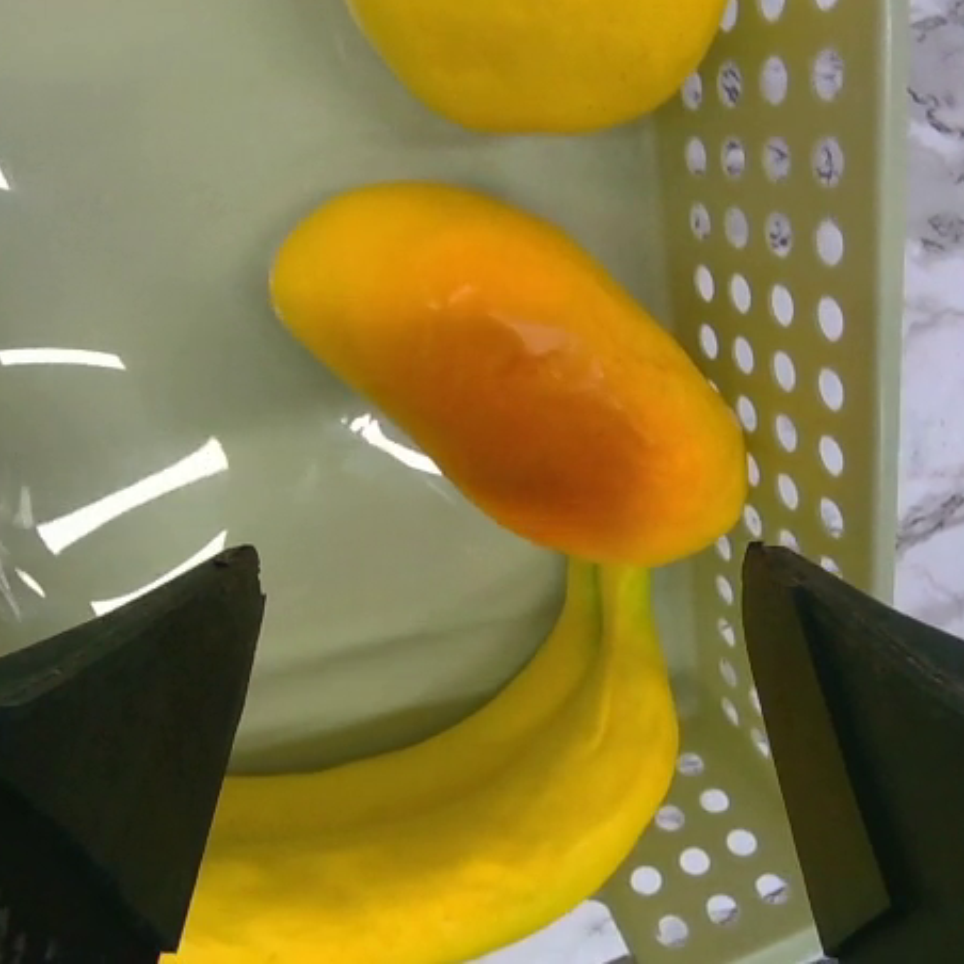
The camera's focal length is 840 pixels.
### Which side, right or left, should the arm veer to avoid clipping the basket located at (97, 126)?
right

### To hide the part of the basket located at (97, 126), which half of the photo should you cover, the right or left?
left

